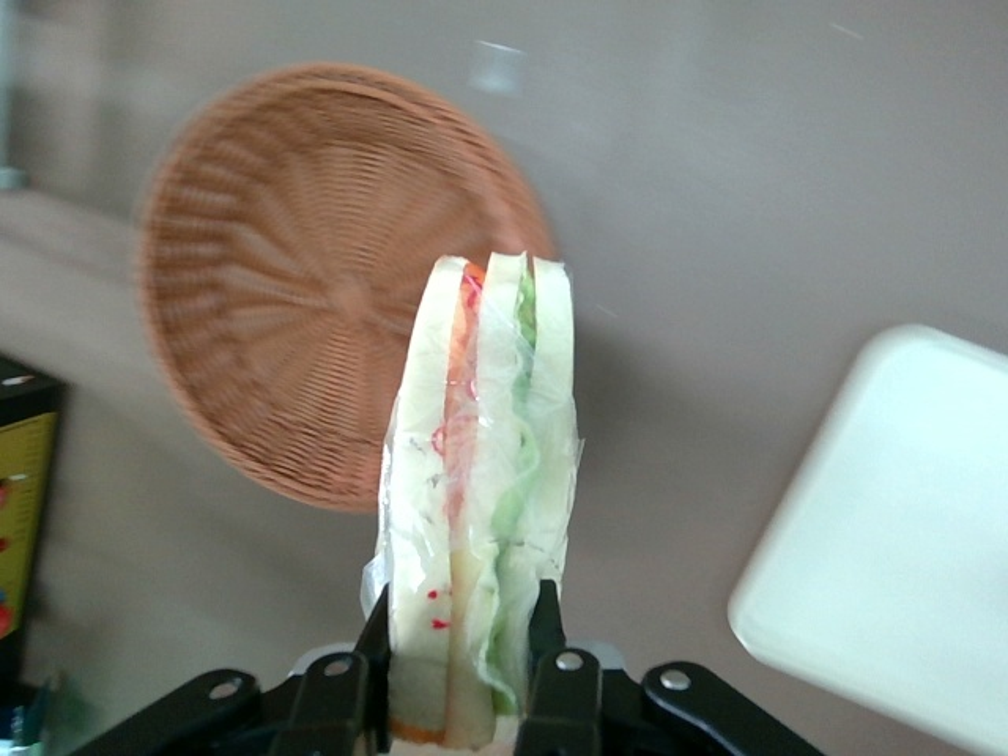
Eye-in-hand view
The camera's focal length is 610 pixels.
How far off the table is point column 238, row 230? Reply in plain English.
Its height is 1.6 centimeters.

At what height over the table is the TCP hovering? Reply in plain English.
I'd estimate 29.5 centimeters.

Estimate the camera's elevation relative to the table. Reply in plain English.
The camera is at 43.7 centimeters.

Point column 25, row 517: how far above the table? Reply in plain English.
Its height is 2.0 centimeters.

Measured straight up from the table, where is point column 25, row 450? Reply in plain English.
Its height is 3.1 centimeters.

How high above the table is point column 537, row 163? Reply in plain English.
Its height is 0.0 centimeters.

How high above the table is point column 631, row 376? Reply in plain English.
It's 0.0 centimeters up.

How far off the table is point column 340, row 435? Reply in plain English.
It's 1.8 centimeters up.

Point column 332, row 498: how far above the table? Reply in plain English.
It's 5.8 centimeters up.

